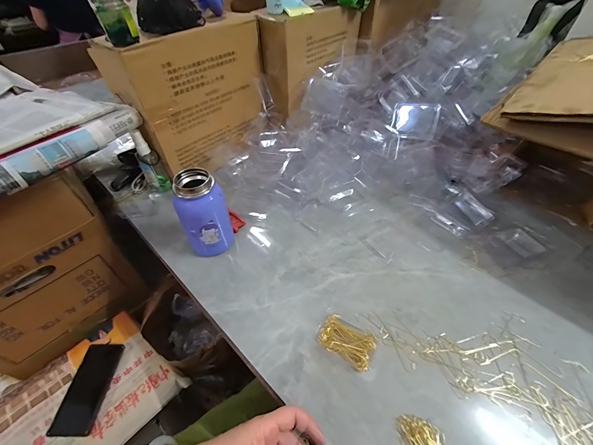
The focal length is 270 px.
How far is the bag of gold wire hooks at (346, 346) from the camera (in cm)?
35.7
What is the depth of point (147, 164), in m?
0.531
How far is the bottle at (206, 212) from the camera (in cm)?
43.7
